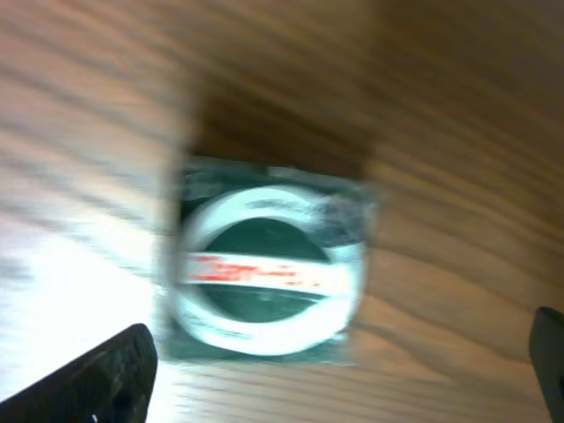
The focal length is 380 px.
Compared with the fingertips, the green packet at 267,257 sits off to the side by 0.8 inches left.
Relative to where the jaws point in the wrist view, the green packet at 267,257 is 0.4 inches up.
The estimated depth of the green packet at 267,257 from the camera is 4.6 inches.
